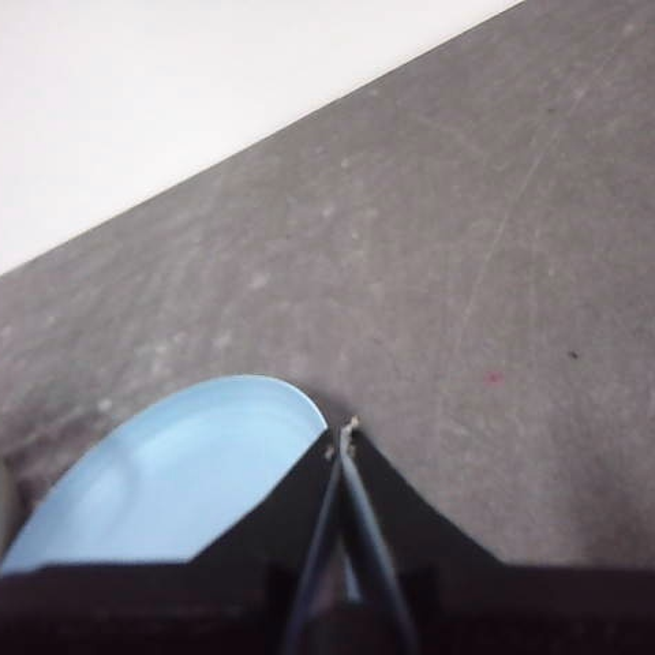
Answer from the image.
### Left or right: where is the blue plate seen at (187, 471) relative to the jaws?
The answer is left.

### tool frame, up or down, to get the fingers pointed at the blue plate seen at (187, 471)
It's down.

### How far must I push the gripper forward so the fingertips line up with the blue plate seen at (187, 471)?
18 centimetres ahead.

